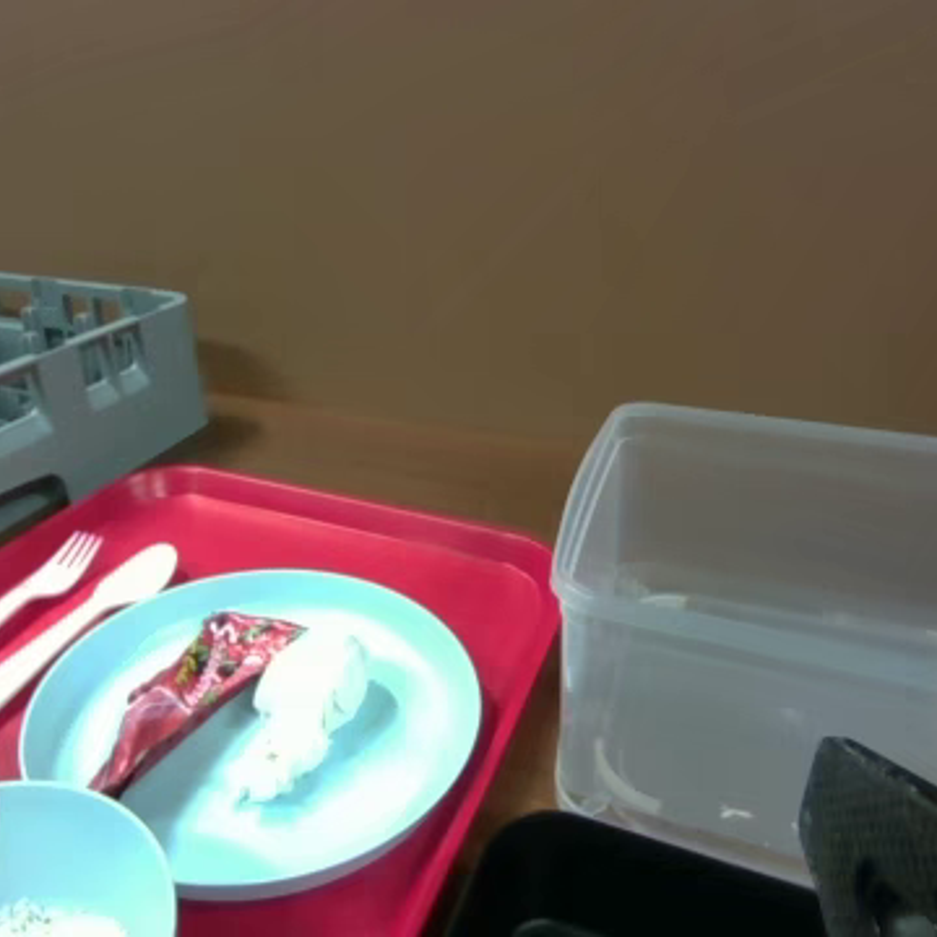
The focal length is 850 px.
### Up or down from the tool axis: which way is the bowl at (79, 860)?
down

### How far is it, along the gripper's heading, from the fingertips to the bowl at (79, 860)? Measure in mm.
122 mm

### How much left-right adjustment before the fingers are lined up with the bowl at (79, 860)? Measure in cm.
left: 10.4 cm

